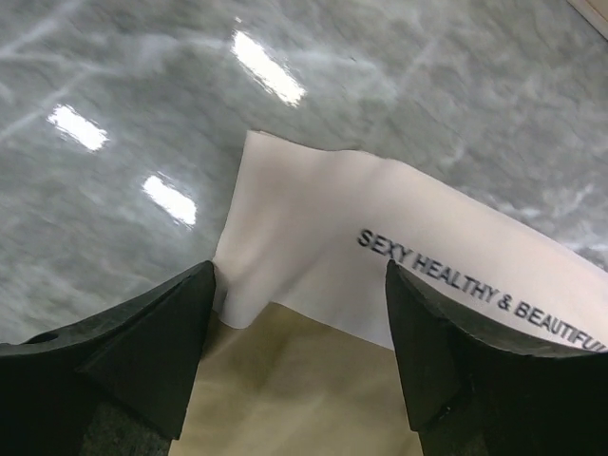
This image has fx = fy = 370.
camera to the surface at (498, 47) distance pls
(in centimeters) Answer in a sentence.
The depth of the surface at (498, 47) is 14.1 centimeters.
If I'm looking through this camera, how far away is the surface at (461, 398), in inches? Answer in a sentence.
The camera is separated from the surface at (461, 398) by 2.9 inches.
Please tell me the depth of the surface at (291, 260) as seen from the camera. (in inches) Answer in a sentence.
Along the camera's viewing axis, the surface at (291, 260) is 6.0 inches out.
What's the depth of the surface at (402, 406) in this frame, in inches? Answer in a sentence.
The estimated depth of the surface at (402, 406) from the camera is 6.8 inches.
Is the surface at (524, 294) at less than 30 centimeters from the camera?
Yes.
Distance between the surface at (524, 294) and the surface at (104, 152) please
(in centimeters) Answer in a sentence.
The straight-line distance between the surface at (524, 294) and the surface at (104, 152) is 18.4 centimeters.
